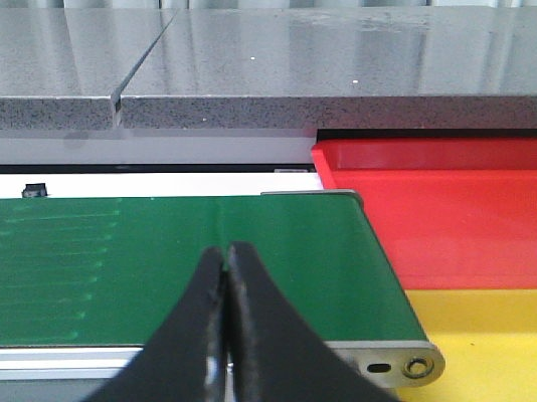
Input: If a pan meant to centre the red tray located at x=457, y=206 went the wrong way, which edge of the view would the red tray located at x=457, y=206 drift toward, right or left?
Output: right
Input: Which way, right or left, should you tell someone standing in front of the camera and facing it to turn so the red tray located at x=457, y=206 is straight ahead?
Output: left
